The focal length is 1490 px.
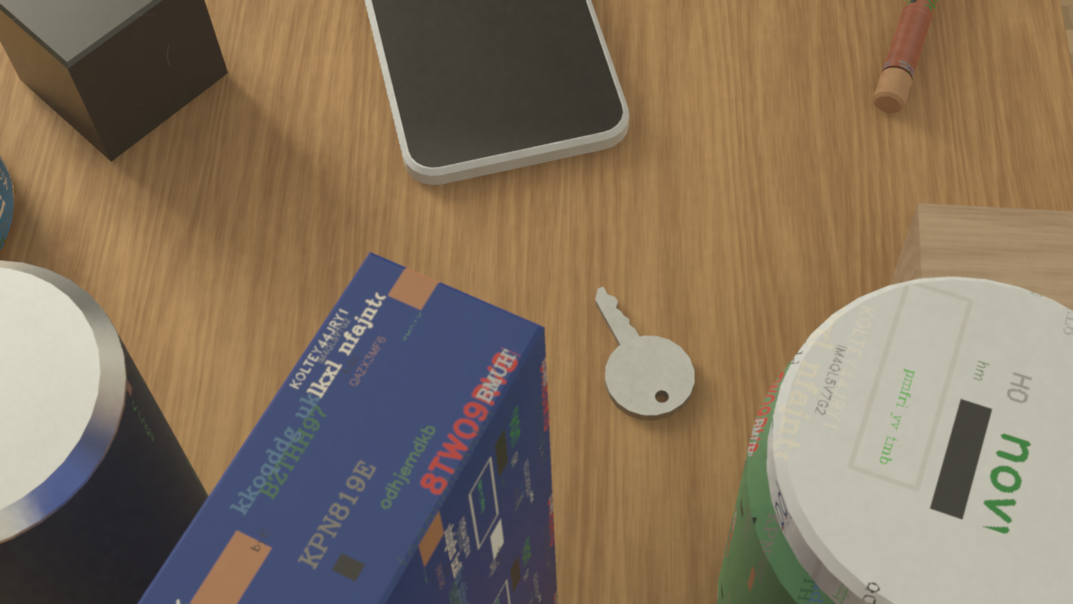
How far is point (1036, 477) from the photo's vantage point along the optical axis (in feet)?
0.962

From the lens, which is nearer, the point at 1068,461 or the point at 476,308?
the point at 476,308

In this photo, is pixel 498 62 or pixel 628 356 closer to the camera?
pixel 628 356

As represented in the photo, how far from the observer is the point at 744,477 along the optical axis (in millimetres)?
323

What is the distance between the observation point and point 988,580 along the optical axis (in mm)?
283

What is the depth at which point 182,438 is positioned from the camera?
0.425m

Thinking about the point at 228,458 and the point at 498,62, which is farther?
the point at 498,62

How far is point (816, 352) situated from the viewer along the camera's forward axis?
1.012 ft

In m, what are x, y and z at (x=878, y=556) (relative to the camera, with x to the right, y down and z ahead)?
(0.066, 0.049, 0.286)

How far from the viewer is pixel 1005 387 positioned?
0.303 metres

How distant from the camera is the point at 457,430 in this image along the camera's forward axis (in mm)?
237

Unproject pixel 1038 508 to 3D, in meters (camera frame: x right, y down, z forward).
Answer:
(0.098, 0.040, 0.290)

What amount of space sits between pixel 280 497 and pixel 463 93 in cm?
26.0

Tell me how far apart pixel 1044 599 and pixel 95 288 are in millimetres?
291

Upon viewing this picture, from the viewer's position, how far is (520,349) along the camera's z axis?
0.802 ft

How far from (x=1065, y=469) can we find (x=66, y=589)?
20.5 centimetres

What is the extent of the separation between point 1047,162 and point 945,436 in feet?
0.643
